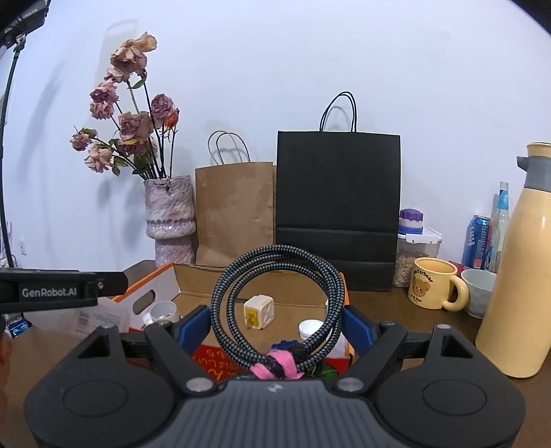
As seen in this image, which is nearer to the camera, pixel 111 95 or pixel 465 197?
pixel 111 95

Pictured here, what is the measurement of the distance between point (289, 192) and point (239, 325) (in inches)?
10.74

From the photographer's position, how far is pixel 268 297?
407 millimetres

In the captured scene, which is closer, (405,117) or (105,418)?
(105,418)

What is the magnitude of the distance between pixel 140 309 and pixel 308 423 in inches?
16.16

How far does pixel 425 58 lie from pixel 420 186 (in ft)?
1.171

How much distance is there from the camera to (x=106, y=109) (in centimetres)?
46.8

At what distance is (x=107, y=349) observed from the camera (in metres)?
0.073

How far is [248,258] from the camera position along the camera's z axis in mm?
167

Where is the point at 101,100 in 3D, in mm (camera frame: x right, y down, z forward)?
(-376, -318, 384)

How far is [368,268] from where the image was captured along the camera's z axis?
1.658ft

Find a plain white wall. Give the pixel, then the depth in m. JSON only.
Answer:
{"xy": [344, 62], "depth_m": 0.491}

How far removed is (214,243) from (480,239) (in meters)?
0.678

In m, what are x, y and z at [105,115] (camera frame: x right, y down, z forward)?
(-0.434, -0.339, 0.479)

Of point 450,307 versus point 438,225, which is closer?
point 450,307

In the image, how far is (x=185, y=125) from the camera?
0.612 metres

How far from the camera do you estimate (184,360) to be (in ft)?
0.220

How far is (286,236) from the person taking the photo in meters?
0.527
